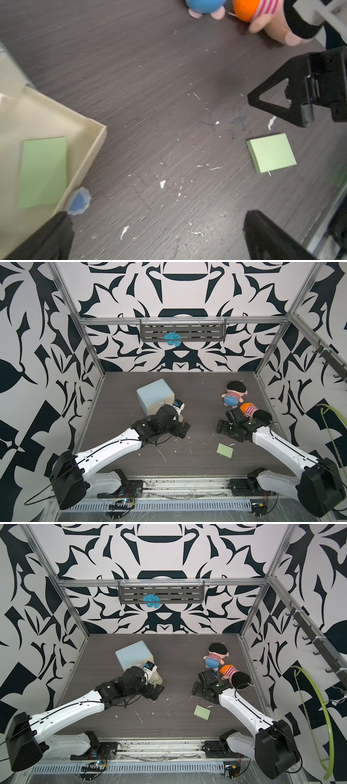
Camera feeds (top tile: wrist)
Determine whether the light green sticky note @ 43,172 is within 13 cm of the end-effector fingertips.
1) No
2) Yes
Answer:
1
